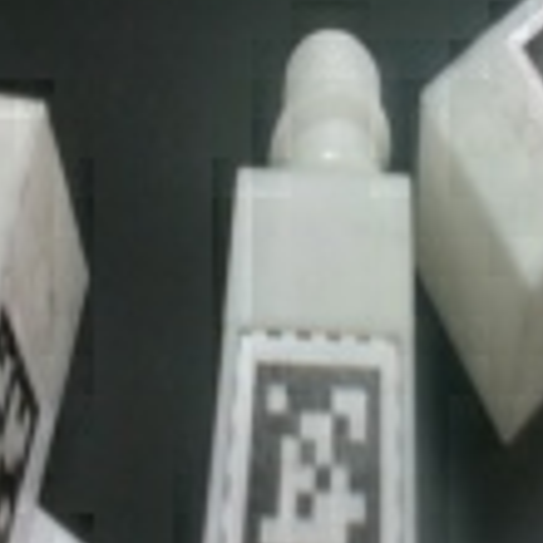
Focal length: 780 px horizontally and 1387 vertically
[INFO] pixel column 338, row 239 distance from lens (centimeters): 13.2
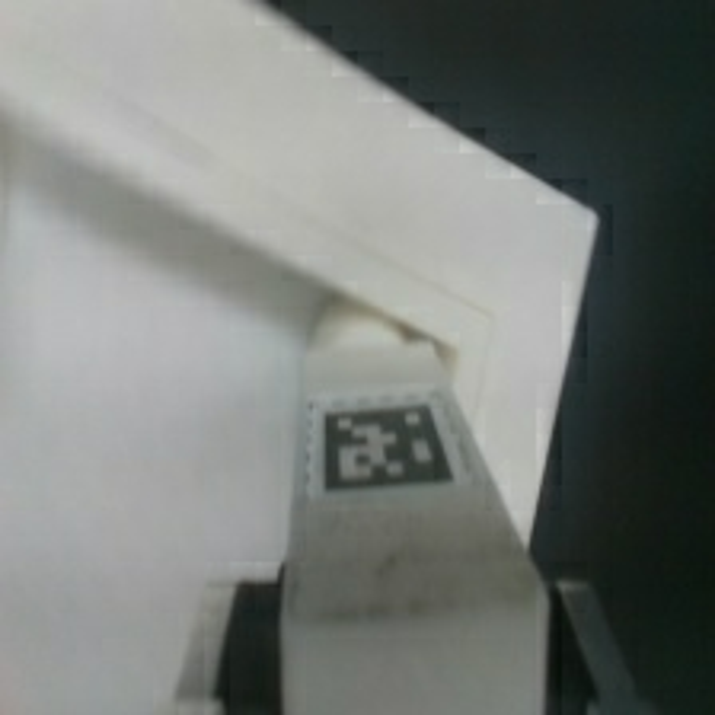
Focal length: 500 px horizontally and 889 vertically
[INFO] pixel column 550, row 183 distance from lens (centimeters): 14.9
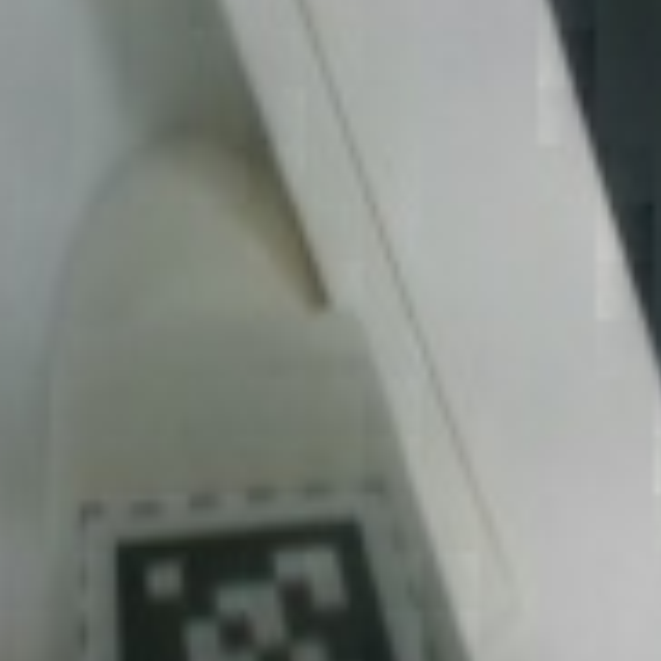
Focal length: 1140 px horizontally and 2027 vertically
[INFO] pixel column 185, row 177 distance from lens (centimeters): 13.3
